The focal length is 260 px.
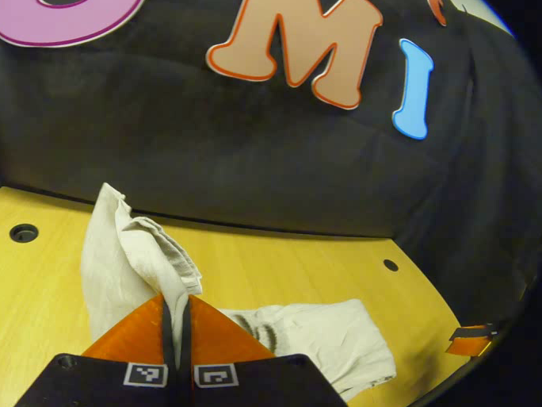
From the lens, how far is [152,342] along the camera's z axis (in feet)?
0.270

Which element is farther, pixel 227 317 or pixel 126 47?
pixel 126 47

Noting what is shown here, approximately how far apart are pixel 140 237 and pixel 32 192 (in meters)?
0.393

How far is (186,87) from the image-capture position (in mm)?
308

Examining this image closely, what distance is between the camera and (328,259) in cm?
56.8

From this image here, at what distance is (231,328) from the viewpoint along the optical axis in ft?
0.348

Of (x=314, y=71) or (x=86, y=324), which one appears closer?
(x=86, y=324)

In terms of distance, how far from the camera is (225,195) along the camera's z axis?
46.1 centimetres

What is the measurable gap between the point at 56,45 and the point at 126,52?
0.340 ft

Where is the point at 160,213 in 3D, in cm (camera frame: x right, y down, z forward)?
(-20.2, 2.2, 43.6)

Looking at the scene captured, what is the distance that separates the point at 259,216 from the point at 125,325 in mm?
443

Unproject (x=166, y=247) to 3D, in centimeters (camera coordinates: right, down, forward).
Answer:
(-7.1, 3.7, 16.4)

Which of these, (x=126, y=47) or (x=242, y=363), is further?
(x=126, y=47)

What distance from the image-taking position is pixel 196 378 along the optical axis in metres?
0.062

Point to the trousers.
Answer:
(127, 259)

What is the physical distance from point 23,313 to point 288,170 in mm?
495

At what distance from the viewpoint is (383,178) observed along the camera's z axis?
604 mm

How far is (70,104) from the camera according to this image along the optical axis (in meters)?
0.243
